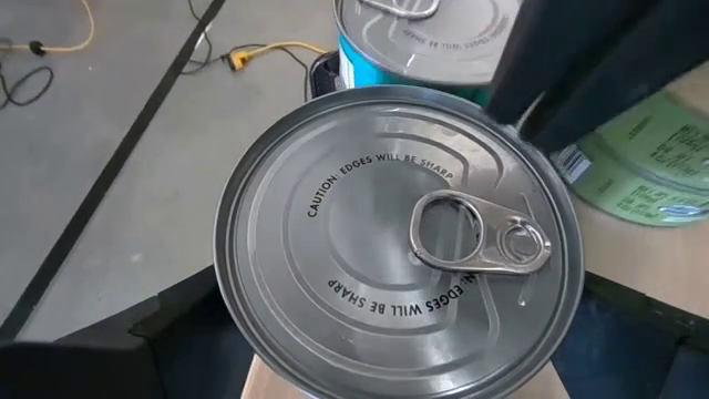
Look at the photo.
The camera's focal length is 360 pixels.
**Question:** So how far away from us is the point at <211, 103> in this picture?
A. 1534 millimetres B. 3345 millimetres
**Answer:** A

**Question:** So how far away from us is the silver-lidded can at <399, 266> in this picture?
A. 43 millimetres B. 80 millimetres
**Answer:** B

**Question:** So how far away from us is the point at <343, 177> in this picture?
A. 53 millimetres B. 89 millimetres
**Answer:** B

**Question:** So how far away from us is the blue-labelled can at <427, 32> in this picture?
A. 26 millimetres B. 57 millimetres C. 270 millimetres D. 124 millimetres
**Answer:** D

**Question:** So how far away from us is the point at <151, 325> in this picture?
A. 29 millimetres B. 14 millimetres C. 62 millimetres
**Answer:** C

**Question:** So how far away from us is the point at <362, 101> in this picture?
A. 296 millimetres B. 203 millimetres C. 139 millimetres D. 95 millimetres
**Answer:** D

